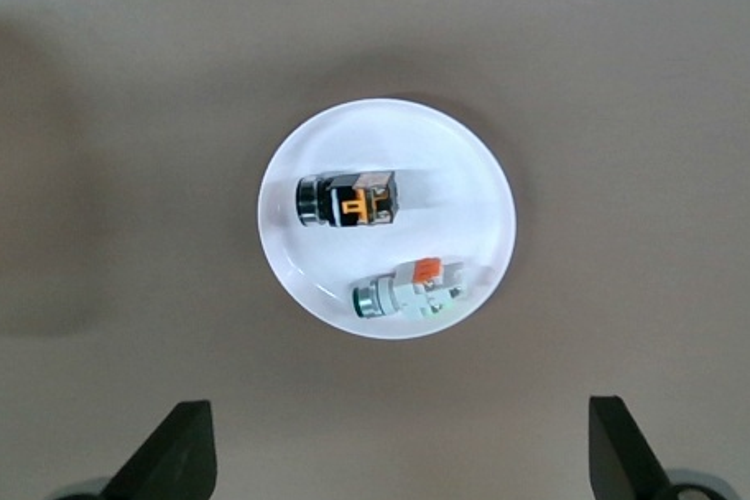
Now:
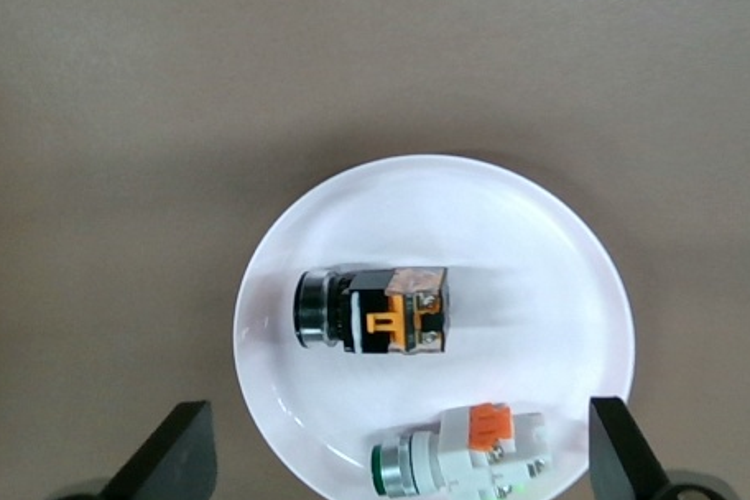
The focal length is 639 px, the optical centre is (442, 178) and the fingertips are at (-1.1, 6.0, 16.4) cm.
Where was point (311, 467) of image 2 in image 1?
[315, 304]
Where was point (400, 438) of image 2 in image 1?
[370, 282]
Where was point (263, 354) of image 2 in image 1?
[279, 234]
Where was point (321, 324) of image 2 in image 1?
[314, 211]
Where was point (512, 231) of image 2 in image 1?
[435, 145]
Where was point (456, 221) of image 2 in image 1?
[400, 140]
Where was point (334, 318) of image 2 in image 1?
[322, 206]
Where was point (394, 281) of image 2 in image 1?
[359, 180]
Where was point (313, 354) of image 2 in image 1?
[310, 230]
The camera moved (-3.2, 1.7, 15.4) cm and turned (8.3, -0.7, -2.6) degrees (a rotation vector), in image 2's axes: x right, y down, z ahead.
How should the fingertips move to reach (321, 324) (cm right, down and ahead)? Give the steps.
In image 1: (314, 211)
Lens distortion: small, but the shift is too small to rely on once the turn is undone
Estimated depth ~ 27.0 cm
Right of the camera = (x - centre x) * depth / focal length = (321 - 442) * 27.0 / 639 = -5.1 cm
Down from the camera = (y - centre y) * depth / focal length = (324 - 178) * 27.0 / 639 = 6.2 cm
Offset = (right, down, depth) - fingertips = (-5.1, 6.2, 27.0) - (-1.1, 6.0, 16.4) = (-4.0, 0.2, 10.6) cm
Is that point where the fingertips would close? no
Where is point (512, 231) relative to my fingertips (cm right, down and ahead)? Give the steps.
In image 1: (435, 145)
Lens distortion: small
Without the rotation = (435, 145) rotated by (-8.3, 0.7, 2.6) degrees = (442, 238)
Parallax in x = 442 - 512 = -70 px
Pixels from centre = 442 - 442 = 0 px
Depth = (focal length * move right - pixels from centre * move ahead) / parallax = (639 * (-3.2) - 0 * 15.4) / (-70) = (-2044.8 - 0) / (-70) = -2044.8 / (-70) = 29.2 cm
Right of the camera = (x - centre x) * depth / focal length = (512 - 442) * 29.2 / 639 = 3.2 cm
Down from the camera = (y - centre y) * depth / focal length = (231 - 178) * 29.2 / 639 = 2.4 cm
Offset = (right, down, depth) - fingertips = (3.2, 2.4, 29.2) - (-1.1, 6.0, 16.4) = (4.3, -3.6, 12.8) cm
Is that point where the fingertips would close? no
